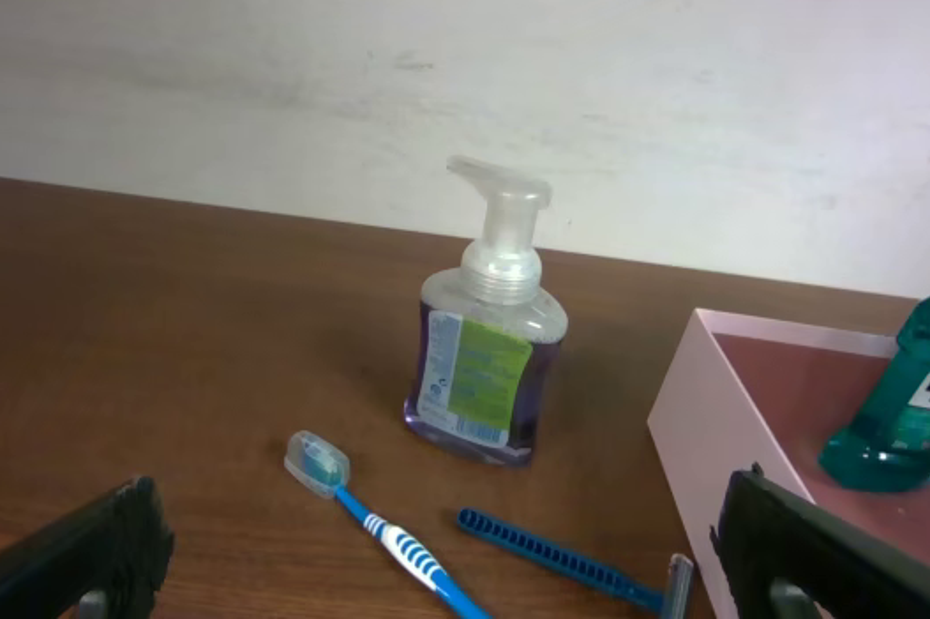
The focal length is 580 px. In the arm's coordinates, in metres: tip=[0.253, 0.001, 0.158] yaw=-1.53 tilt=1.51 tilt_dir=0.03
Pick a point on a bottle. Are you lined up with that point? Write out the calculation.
Bottle: pixel (495, 321)
Spot straight below the gripper: below the image
Offset right in the image ≈ 0.033 m
Offset up in the image ≈ 0.183 m
Image right, in the arm's axes = (cos(yaw), sin(yaw)) = (cos(-1.53), sin(-1.53)) = (0.041, -0.999)
Image up, in the arm's axes = (-sin(yaw), cos(yaw)) = (0.999, 0.041)
Move = offset right × image right + offset up × image up = 0.033 × (0.041, -0.999) + 0.183 × (0.999, 0.041) = (0.184, -0.025) m
Target = tip + move = (0.253, 0.001) + (0.184, -0.025) = (0.437, -0.024) m
Length of the move = √(0.184² + (-0.025)²) = 0.186 m
Lined up (within 0.02 m)? 0.186 ≥ 0.02, so no
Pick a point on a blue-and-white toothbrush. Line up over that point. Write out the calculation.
Blue-and-white toothbrush: pixel (315, 459)
Spot straight below the gripper: below the image
Offset right in the image ≈ -0.050 m
Offset up in the image ≈ 0.155 m
Image right, in the arm's axes = (cos(yaw), sin(yaw)) = (cos(-1.53), sin(-1.53)) = (0.041, -0.999)
Image up, in the arm's axes = (-sin(yaw), cos(yaw)) = (0.999, 0.041)
Move = offset right × image right + offset up × image up = -0.050 × (0.041, -0.999) + 0.155 × (0.999, 0.041) = (0.153, 0.056) m
Target = tip + move = (0.253, 0.001) + (0.153, 0.056) = (0.406, 0.057) m
Length of the move = √(0.153² + 0.056²) = 0.163 m
Lined up before moving (within 0.02 m)? 0.163 ≥ 0.02, so no
